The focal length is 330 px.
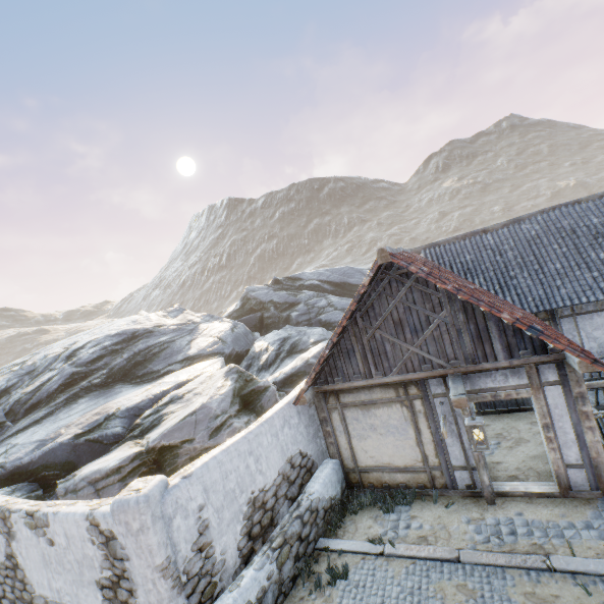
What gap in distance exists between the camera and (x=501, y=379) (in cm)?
726

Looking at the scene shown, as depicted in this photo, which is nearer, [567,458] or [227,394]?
[567,458]

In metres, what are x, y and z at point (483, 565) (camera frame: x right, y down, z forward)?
(3.26, 4.75, 6.12)

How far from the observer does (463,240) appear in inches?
517

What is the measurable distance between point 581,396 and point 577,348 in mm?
1539

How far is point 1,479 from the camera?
11.3m

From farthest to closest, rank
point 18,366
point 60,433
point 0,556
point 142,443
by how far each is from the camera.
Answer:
point 18,366 → point 60,433 → point 142,443 → point 0,556

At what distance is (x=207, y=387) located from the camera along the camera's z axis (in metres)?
12.2

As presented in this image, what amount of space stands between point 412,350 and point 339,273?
2282 centimetres

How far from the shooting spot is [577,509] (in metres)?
6.76

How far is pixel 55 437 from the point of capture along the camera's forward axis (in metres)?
12.3

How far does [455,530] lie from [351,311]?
4997 mm

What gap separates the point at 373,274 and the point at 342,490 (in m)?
5.85

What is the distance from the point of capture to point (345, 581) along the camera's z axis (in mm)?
6522

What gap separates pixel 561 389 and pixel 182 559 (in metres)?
7.82

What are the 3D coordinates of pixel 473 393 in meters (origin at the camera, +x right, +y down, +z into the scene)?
(3.82, 2.05, 7.48)

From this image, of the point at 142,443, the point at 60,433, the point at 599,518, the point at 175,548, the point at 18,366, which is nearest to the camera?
the point at 175,548

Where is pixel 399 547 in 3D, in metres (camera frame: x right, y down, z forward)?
(1.99, 5.02, 6.89)

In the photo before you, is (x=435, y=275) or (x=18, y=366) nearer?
(x=435, y=275)

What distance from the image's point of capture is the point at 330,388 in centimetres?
846

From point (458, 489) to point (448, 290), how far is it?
187 inches

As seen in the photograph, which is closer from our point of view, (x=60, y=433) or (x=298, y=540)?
(x=298, y=540)

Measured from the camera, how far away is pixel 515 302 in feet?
36.3
